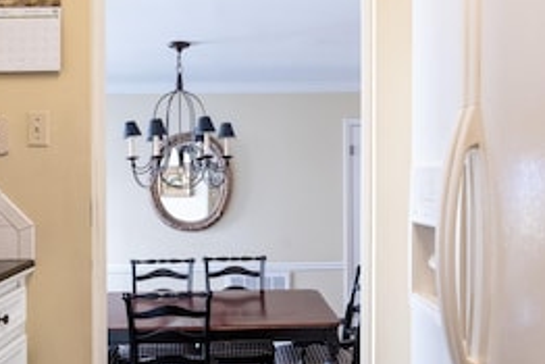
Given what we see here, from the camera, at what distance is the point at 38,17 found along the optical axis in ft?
6.80

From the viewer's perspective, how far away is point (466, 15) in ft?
4.20

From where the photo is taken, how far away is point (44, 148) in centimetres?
209

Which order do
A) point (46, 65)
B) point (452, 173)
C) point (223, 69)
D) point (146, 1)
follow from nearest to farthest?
point (452, 173)
point (46, 65)
point (146, 1)
point (223, 69)

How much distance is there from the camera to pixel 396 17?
209 centimetres

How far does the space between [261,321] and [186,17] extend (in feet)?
5.94

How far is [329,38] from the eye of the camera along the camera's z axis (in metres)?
4.30

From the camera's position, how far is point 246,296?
157 inches

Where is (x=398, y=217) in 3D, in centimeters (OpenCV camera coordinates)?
(42, 12, 211)

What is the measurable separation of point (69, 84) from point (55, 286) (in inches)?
26.2

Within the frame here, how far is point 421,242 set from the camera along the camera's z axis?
1.73m

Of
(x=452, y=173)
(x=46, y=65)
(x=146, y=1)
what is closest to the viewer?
(x=452, y=173)

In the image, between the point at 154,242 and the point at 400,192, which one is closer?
the point at 400,192

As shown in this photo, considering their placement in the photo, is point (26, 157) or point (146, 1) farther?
point (146, 1)

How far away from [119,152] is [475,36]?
17.3 feet

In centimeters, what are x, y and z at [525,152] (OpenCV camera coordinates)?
(42, -5, 106)

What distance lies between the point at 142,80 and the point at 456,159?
16.0 ft

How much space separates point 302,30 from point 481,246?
3.07 m

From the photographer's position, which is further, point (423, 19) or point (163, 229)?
point (163, 229)

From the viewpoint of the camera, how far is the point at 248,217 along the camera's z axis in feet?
20.4

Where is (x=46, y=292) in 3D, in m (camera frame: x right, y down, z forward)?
(-0.74, 0.36, 2.10)

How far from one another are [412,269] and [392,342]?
1.49ft

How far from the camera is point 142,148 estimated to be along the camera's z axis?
6183 millimetres
